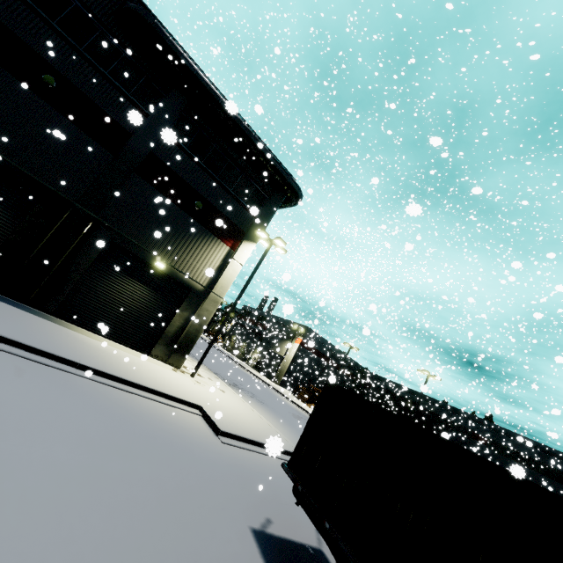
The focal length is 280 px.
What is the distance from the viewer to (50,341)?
384 inches

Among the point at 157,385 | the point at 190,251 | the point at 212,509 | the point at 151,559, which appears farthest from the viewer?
the point at 190,251

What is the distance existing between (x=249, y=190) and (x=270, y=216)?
2229 mm

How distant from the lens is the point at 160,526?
491 cm

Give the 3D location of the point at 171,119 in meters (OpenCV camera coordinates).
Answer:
(-5.92, -8.70, 15.09)

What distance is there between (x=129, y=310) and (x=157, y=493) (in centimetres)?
1155

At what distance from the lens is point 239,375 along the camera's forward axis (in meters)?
33.2

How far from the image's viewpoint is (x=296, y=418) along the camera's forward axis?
989 inches

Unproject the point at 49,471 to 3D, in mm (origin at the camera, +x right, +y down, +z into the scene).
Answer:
(-3918, 3204, 4758)

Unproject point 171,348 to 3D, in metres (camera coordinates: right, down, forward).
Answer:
(-6.44, 3.96, 16.56)

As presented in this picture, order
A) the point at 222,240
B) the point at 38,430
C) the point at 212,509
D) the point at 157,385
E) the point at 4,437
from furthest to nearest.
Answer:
1. the point at 222,240
2. the point at 157,385
3. the point at 212,509
4. the point at 38,430
5. the point at 4,437

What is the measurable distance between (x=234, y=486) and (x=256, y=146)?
54.7 ft

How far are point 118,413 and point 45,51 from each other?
1524 cm

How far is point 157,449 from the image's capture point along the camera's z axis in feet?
23.9

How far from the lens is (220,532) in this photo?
5.57 metres

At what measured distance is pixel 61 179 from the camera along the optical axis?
1281 cm

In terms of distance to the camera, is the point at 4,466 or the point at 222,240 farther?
the point at 222,240

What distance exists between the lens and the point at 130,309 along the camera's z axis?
15344 mm

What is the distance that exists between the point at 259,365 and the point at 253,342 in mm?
5680

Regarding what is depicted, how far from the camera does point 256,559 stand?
5.40 metres

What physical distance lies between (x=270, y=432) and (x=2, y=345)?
11.2 m

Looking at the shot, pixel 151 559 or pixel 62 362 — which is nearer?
pixel 151 559

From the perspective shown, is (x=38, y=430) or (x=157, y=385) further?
(x=157, y=385)
